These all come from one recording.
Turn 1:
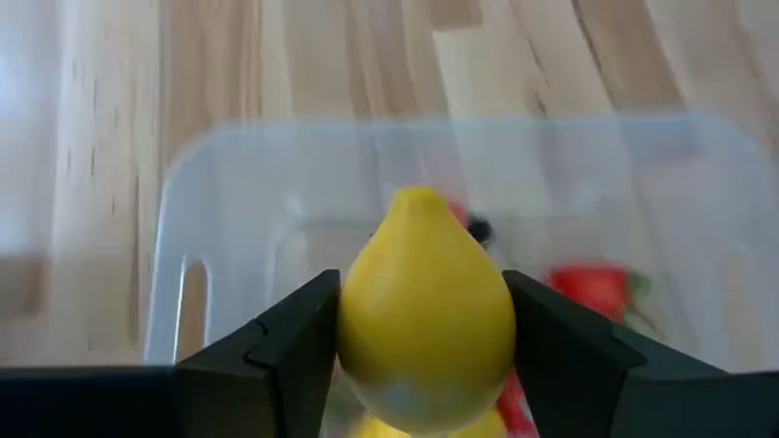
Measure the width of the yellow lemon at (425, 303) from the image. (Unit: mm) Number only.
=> 42
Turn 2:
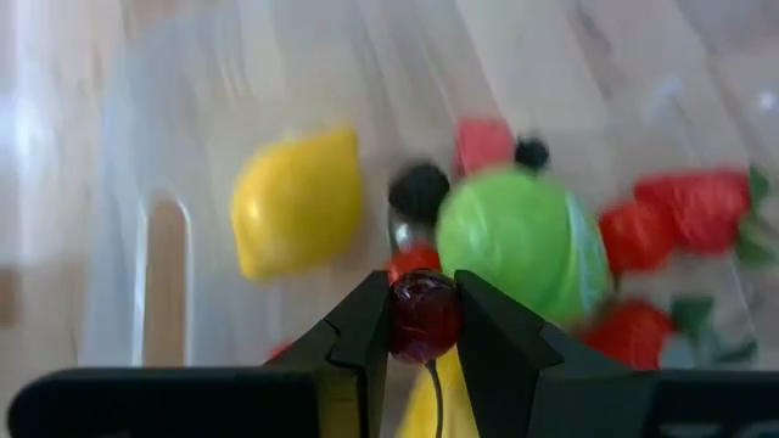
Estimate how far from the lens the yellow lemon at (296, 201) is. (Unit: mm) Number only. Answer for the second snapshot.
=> 124
